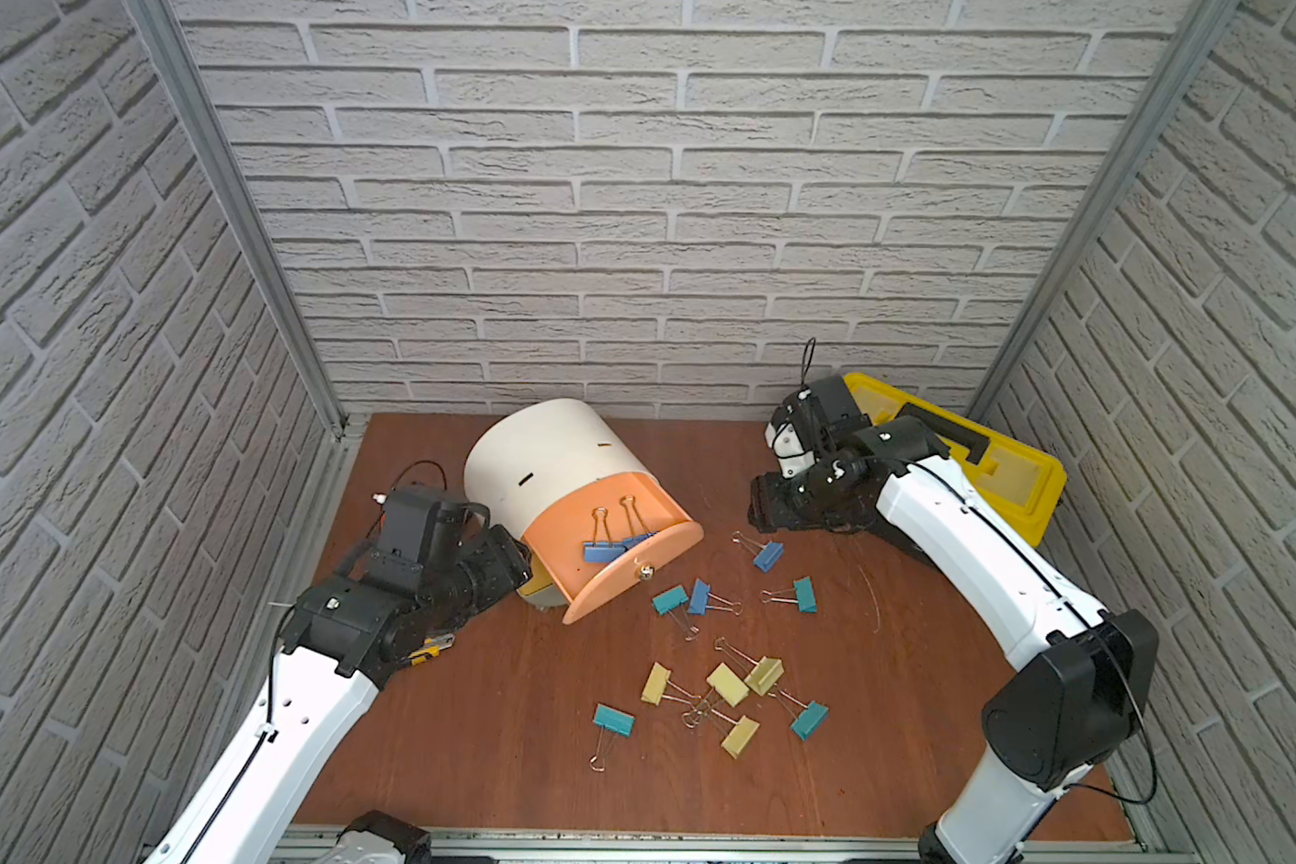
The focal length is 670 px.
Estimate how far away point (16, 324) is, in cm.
59.5
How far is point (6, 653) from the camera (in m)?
0.595
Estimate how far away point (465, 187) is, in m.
0.935
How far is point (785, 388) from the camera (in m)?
1.226
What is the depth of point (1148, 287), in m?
0.852
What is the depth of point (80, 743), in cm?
68.4
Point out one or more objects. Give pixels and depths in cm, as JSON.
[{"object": "orange top drawer", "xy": [559, 541], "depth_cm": 84.3}, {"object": "white round drawer cabinet", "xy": [540, 451], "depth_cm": 90.3}, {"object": "yellow utility knife", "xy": [433, 646], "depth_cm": 93.5}]
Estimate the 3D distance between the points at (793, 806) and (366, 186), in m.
0.998
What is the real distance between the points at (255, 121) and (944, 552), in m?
0.960
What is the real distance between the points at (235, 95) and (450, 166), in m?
0.268
